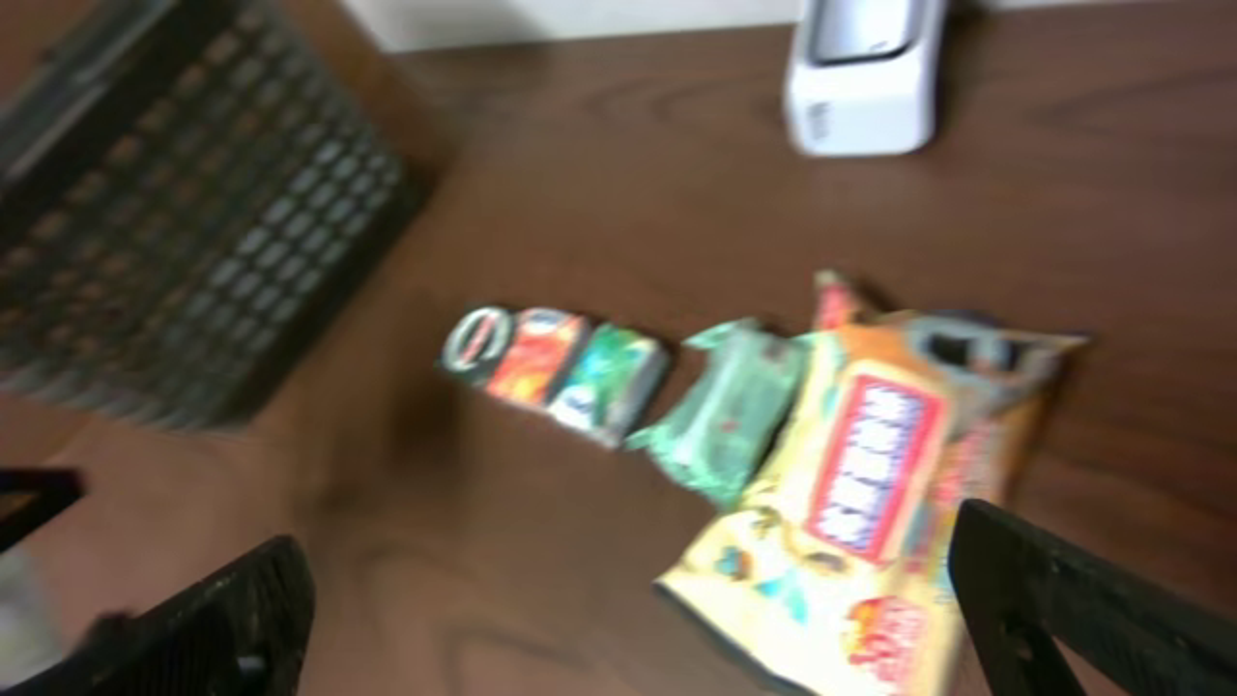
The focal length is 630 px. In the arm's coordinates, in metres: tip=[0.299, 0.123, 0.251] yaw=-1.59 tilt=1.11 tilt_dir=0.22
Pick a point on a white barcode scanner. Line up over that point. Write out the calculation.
White barcode scanner: at (861, 80)
Where the gripper would land: below the picture
Offset right in the picture: about 0.084 m
Offset up in the picture: about 0.340 m
Picture right, in the arm's axes = (cos(yaw), sin(yaw)) = (cos(-1.59), sin(-1.59)) = (-0.019, -1.000)
Picture up, in the arm's axes = (-sin(yaw), cos(yaw)) = (1.000, -0.019)
Move = offset right * picture right + offset up * picture up = 0.084 * (-0.019, -1.000) + 0.340 * (1.000, -0.019) = (0.338, -0.090) m
New position = tip + move = (0.299, 0.123) + (0.338, -0.090) = (0.637, 0.033) m
Distance to move = sqrt(0.338^2 + (-0.090)^2) = 0.350 m
Lined up before moving (within 0.02 m)? 0.350 >= 0.02, so no
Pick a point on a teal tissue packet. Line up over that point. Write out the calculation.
Teal tissue packet: at (706, 443)
Where the gripper would land: below the picture
Offset right in the picture: about -0.046 m
Offset up in the picture: about 0.129 m
Picture right, in the arm's axes = (cos(yaw), sin(yaw)) = (cos(-1.59), sin(-1.59)) = (-0.019, -1.000)
Picture up, in the arm's axes = (-sin(yaw), cos(yaw)) = (1.000, -0.019)
Move = offset right * picture right + offset up * picture up = -0.046 * (-0.019, -1.000) + 0.129 * (1.000, -0.019) = (0.130, 0.044) m
New position = tip + move = (0.299, 0.123) + (0.130, 0.044) = (0.429, 0.167) m
Distance to move = sqrt(0.130^2 + 0.044^2) = 0.137 m
Lined up before moving (within 0.02 m)? 0.137 >= 0.02, so no
